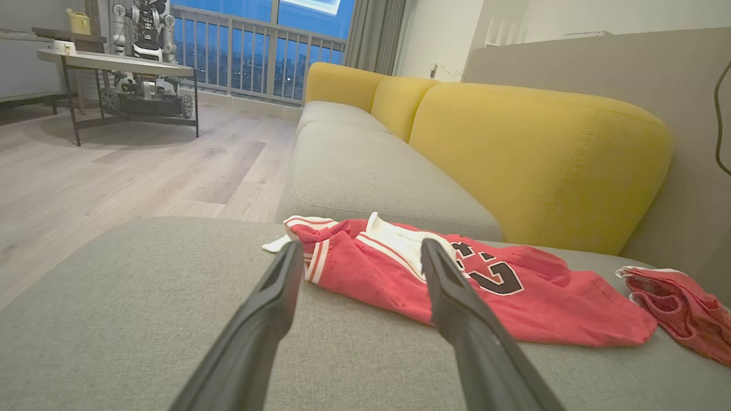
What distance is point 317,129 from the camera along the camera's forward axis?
1320 mm

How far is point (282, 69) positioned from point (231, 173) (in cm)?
208.1

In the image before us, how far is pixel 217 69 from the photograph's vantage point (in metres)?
3.038

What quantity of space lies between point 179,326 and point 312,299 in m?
0.124

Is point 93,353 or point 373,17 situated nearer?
point 93,353

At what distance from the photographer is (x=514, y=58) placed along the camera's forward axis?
1.274 metres

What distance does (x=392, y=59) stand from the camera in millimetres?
3077

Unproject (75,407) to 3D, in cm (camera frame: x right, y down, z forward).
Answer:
(-19.7, 13.8, 18.7)

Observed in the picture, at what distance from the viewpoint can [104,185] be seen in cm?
116.3

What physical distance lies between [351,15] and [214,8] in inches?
53.47

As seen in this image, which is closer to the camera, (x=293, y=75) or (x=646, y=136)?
(x=646, y=136)

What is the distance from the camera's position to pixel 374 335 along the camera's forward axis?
0.287m

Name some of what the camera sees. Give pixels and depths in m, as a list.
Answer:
- yellow backrest (536, 156): 0.711 m
- low table (121, 64): 1.394 m
- garment (549, 307): 0.368 m

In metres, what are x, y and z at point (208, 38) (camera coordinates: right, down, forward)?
(-1.591, -1.694, 2.916)

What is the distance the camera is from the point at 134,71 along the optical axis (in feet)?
4.718

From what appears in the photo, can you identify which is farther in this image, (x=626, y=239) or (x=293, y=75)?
(x=293, y=75)

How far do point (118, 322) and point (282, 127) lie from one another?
256.7 centimetres

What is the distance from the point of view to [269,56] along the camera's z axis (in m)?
3.050
